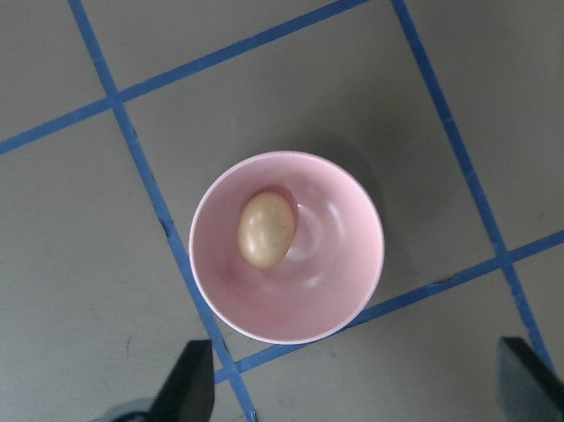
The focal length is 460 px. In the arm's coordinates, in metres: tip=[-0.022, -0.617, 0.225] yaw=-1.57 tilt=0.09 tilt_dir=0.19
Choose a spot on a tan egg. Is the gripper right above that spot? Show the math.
Tan egg: pixel (267, 229)
Going straight down, the gripper lands at: (336, 253)
Error right in the picture: about -0.052 m
Error up in the picture: about 0.020 m
Picture right, in the arm's axes = (cos(yaw), sin(yaw)) = (cos(-1.57), sin(-1.57)) = (0.001, -1.000)
Picture up, in the arm's axes = (-sin(yaw), cos(yaw)) = (1.000, 0.001)
Move = error right * picture right + error up * picture up = -0.052 * (0.001, -1.000) + 0.020 * (1.000, 0.001) = (0.020, 0.052) m
Goal = tip + move = (-0.022, -0.617) + (0.020, 0.052) = (-0.002, -0.565) m
Distance to move = sqrt(0.020^2 + 0.052^2) = 0.056 m
Lined up (within 0.02 m)? 0.056 >= 0.02, so no
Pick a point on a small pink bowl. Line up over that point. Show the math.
Small pink bowl: pixel (333, 287)
Going straight down, the gripper lands at: (336, 253)
Error right in the picture: about -0.003 m
Error up in the picture: about -0.025 m
Picture right, in the arm's axes = (cos(yaw), sin(yaw)) = (cos(-1.57), sin(-1.57)) = (0.001, -1.000)
Picture up, in the arm's axes = (-sin(yaw), cos(yaw)) = (1.000, 0.001)
Move = error right * picture right + error up * picture up = -0.003 * (0.001, -1.000) + (-0.025) * (1.000, 0.001) = (-0.025, 0.003) m
Goal = tip + move = (-0.022, -0.617) + (-0.025, 0.003) = (-0.047, -0.614) m
Distance to move = sqrt((-0.025)^2 + 0.003^2) = 0.025 m
Lined up before moving (within 0.02 m)? 0.025 >= 0.02, so no
